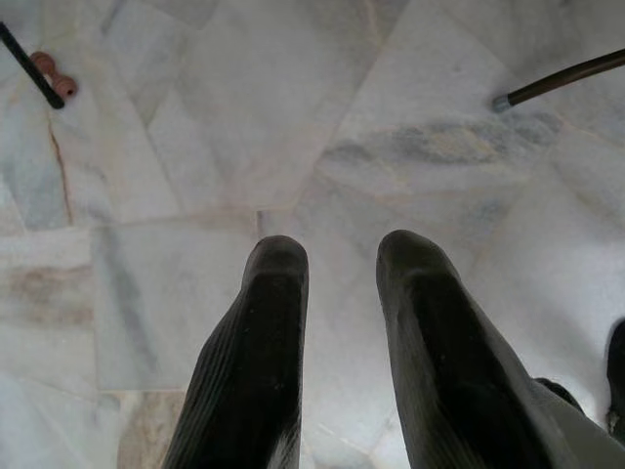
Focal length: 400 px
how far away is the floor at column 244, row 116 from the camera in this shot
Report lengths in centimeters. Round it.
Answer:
~72 centimeters
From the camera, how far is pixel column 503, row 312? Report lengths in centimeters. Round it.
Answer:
~61 centimeters
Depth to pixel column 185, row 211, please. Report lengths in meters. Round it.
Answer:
~0.73 meters
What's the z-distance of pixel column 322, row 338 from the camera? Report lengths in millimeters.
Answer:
~659 millimeters
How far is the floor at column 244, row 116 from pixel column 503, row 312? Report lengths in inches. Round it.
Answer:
~21 inches
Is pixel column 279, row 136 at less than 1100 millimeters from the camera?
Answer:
Yes
